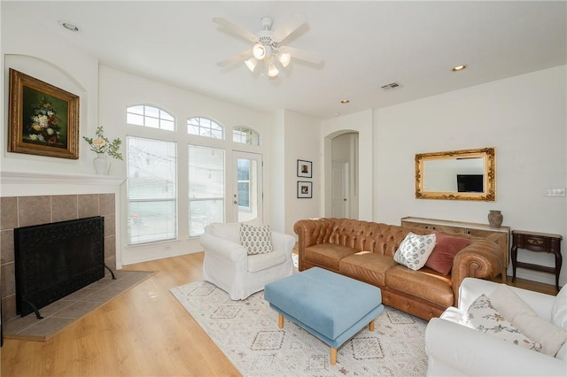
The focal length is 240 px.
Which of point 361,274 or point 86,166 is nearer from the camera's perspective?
point 361,274

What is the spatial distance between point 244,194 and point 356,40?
3.62 m

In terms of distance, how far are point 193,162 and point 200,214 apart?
1.02 m

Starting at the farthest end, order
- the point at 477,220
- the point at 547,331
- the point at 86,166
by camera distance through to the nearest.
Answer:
the point at 477,220 > the point at 86,166 > the point at 547,331

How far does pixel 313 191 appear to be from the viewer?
6.02 m

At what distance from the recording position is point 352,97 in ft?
15.1

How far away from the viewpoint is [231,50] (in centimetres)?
302

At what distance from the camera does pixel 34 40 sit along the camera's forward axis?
260 cm

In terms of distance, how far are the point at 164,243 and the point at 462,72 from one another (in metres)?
5.46

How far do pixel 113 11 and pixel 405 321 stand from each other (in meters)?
4.16

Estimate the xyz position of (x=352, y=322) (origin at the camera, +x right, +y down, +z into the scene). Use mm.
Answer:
(516, 1010, 1820)

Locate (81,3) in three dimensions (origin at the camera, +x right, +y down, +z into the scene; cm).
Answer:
(-193, -176, 231)

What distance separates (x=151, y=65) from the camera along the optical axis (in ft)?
11.5

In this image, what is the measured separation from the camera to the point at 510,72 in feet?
11.5

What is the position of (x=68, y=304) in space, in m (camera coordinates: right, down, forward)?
(-2.27, 1.23, 2.55)

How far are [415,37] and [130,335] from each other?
416cm

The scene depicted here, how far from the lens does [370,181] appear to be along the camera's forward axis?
525 cm

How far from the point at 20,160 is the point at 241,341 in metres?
2.91

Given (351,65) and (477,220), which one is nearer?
(351,65)

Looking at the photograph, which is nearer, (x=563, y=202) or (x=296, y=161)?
(x=563, y=202)

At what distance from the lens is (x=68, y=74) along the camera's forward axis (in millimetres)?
2979

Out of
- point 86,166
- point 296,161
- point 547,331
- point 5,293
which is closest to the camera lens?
point 547,331

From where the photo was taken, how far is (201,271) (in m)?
3.68
